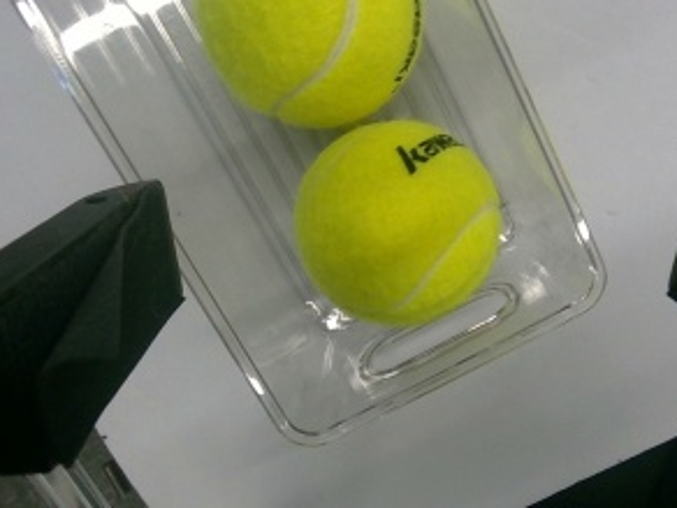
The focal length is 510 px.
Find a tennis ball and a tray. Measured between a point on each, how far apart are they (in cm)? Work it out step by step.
Tennis ball: pixel (309, 15), depth ≈ 12.7 cm
Tray: pixel (332, 367), depth ≈ 21.5 cm
Difference across the image ≈ 11.3 cm
Depth difference = 21.5 − 12.7 = 8.8 cm
Total distance = √(difference across the image² + depth difference²) = √(11.3² + 8.8²) = 14.3 cm
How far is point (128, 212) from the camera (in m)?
0.07
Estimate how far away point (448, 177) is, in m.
0.14
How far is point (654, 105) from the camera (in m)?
0.20
